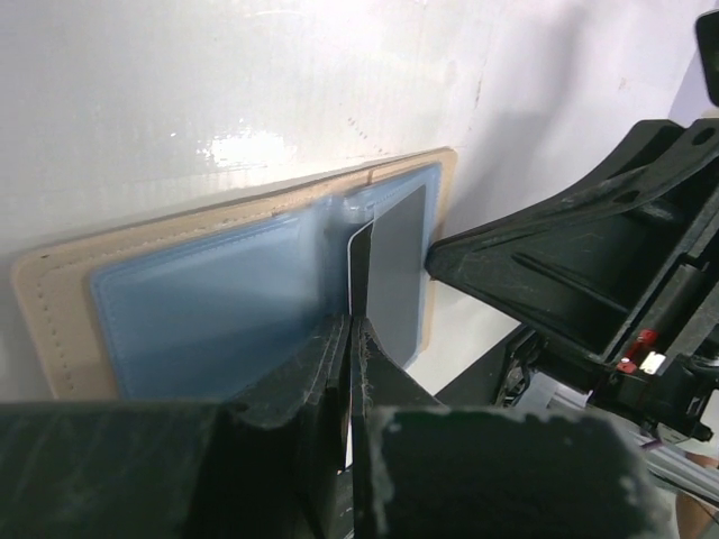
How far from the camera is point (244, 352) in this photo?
5.36 inches

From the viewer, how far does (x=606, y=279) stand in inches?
7.10

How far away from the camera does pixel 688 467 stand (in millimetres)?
600

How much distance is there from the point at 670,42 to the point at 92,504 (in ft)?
1.781

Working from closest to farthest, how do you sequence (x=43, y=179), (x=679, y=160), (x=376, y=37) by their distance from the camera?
(x=43, y=179) → (x=376, y=37) → (x=679, y=160)

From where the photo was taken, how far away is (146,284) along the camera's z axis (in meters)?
0.103

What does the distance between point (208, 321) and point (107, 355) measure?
2.6cm

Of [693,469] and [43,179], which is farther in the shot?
[693,469]

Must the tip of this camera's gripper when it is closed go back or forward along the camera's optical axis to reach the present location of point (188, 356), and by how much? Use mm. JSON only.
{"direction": "back", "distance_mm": 29}

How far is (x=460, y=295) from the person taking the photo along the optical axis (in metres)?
0.262

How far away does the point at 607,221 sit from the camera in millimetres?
174

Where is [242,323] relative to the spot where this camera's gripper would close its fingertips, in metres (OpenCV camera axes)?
(-0.032, -0.001, -0.018)

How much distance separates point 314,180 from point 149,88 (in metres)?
0.054

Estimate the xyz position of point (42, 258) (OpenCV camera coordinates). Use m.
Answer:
(-0.064, -0.003, 0.086)

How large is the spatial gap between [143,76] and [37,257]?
4.1 cm

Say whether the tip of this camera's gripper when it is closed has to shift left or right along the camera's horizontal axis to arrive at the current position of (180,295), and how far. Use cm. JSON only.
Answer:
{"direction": "left", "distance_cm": 4.2}

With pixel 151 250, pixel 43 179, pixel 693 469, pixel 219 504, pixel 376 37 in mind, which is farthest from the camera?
pixel 693 469

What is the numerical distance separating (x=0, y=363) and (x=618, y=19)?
0.358 m

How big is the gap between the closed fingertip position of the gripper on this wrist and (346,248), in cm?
2.5

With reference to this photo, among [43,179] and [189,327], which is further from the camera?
[189,327]

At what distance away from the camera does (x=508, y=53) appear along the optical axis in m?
0.193

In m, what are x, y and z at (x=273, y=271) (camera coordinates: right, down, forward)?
(-0.027, -0.001, 0.132)

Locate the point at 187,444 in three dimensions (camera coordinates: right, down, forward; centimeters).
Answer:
(-1.3, 1.3, 3.2)

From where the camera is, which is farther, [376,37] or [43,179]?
[376,37]

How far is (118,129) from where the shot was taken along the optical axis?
0.088 meters

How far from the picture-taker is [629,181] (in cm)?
17.5

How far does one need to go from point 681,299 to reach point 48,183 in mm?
205
